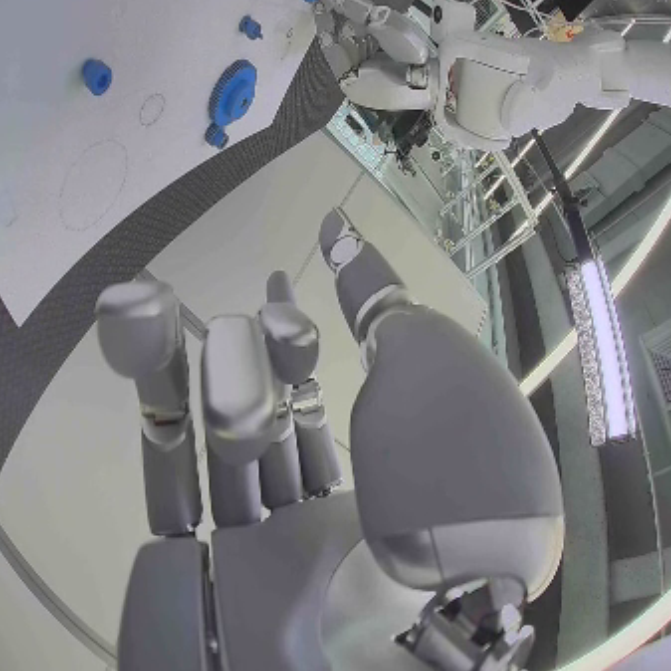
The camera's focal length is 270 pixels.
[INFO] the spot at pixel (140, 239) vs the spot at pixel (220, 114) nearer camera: spot at pixel (220, 114)
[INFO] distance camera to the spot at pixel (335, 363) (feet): 4.9
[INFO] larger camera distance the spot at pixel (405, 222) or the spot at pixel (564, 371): spot at pixel (564, 371)
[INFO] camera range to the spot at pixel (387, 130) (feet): 6.1
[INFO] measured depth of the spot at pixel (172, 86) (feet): 0.5
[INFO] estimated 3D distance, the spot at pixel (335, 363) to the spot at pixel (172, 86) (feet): 4.6
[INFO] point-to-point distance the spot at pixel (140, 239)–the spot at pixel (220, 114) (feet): 0.5
